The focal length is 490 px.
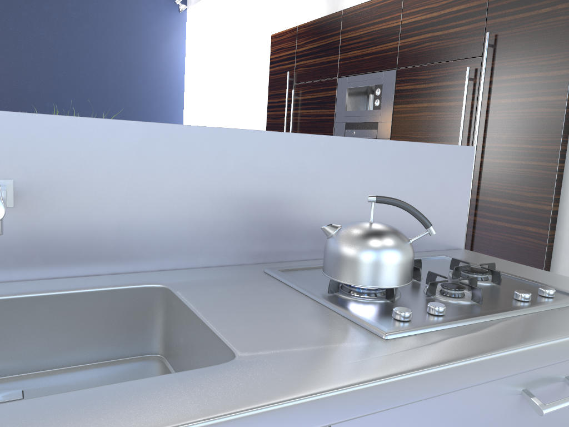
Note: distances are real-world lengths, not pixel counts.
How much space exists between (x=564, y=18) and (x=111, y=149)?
2.61 meters

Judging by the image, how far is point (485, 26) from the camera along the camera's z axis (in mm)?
3144

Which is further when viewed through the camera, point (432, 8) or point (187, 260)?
point (432, 8)

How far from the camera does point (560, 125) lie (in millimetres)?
2723

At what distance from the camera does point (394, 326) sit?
39.2 inches

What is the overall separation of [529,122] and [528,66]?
12.9 inches

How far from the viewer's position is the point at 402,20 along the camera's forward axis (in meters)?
3.80

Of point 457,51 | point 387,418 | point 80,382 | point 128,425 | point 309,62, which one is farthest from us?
point 309,62

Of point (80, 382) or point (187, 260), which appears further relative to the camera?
point (187, 260)

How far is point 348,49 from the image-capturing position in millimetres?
4388

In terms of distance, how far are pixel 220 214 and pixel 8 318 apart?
1.87 feet

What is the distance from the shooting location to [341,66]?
14.7ft

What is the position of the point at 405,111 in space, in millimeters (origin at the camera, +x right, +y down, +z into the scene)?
(927, -782, 3779)

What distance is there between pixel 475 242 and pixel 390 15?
1.93m

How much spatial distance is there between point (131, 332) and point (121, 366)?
0.08 m

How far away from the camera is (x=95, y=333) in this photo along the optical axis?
1.16m

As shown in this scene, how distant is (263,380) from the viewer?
74cm

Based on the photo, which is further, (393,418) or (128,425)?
(393,418)

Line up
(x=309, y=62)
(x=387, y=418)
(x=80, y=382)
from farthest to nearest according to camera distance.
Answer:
(x=309, y=62) > (x=80, y=382) > (x=387, y=418)

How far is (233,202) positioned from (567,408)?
3.13 feet

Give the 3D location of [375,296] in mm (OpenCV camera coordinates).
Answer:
(218, 198, 1176)

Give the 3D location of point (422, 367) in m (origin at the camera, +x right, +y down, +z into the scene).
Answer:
(0.23, 0.26, 0.83)

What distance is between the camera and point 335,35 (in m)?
4.56
